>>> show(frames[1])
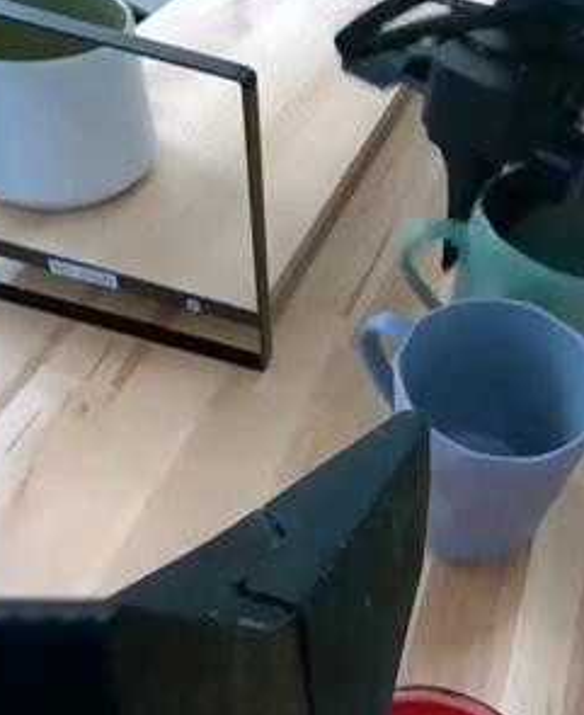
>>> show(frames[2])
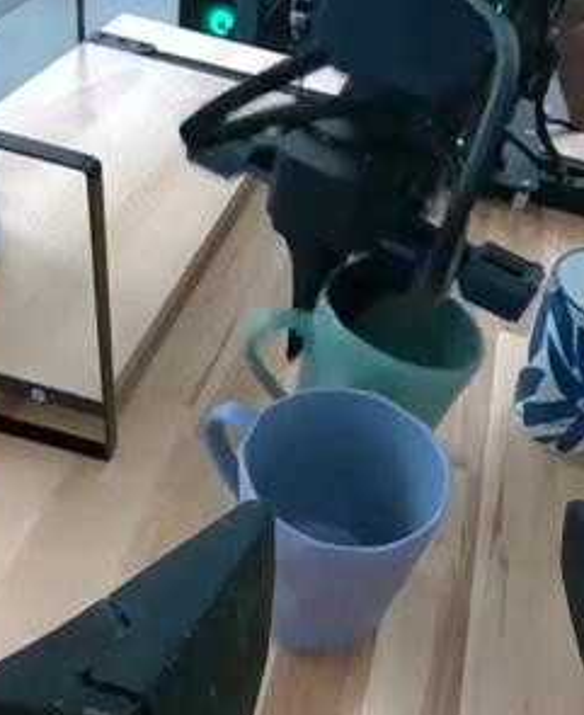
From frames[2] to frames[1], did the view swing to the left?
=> yes
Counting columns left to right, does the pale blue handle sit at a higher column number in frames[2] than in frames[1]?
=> no
